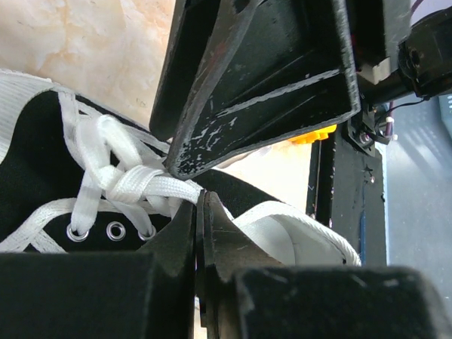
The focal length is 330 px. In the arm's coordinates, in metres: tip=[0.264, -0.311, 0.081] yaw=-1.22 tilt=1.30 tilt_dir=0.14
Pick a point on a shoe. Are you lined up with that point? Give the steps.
Shoe: pixel (19, 171)
Where the gripper would land if lowered straight down: (135, 220)
Offset right in the picture ≈ -0.072 m
Offset up in the picture ≈ 0.006 m
Picture right, in the arm's axes = (cos(yaw), sin(yaw)) = (cos(-1.22), sin(-1.22)) = (0.344, -0.939)
Picture up, in the arm's axes = (-sin(yaw), cos(yaw)) = (0.939, 0.344)
Move = offset right × picture right + offset up × picture up = -0.072 × (0.344, -0.939) + 0.006 × (0.939, 0.344) = (-0.019, 0.070) m
Goal = tip + move = (0.264, -0.311) + (-0.019, 0.070) = (0.245, -0.241) m
Length of the move = √((-0.019)² + 0.070²) = 0.073 m
Lined up (within 0.02 m)? 0.073 ≥ 0.02, so no
